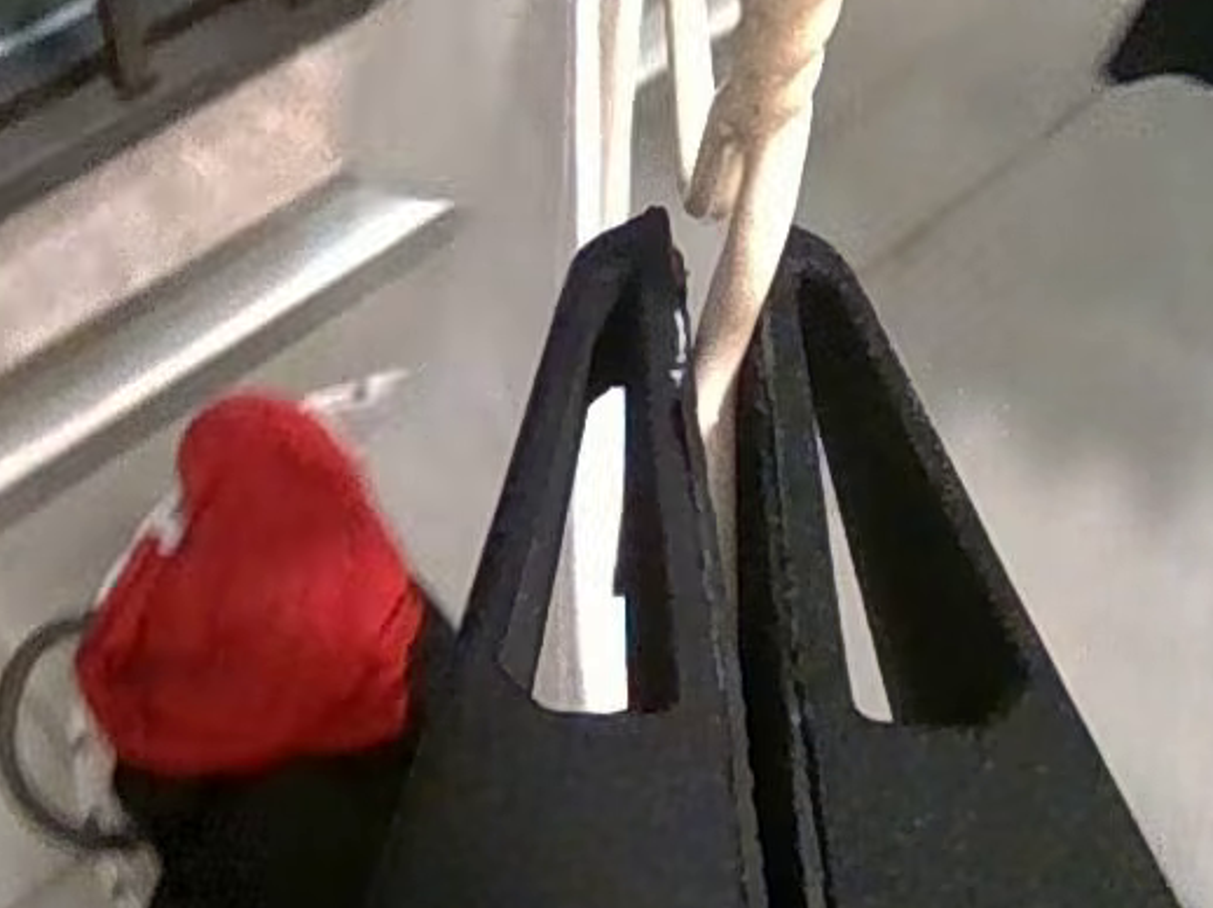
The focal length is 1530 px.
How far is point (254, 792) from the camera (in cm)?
77.7
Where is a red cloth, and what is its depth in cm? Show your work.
Location: (249, 637)
Opposite edges: (195, 776), (353, 460)
Apparent span = √((353 − 195)² + (776 − 460)²) = 353 px
True span ≈ 17.9 cm
Depth = focal length × true span ÷ apparent span = 1530 × 17.9 ÷ 353 = 77.6 cm
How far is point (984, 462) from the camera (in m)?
1.208
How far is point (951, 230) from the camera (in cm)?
125.7
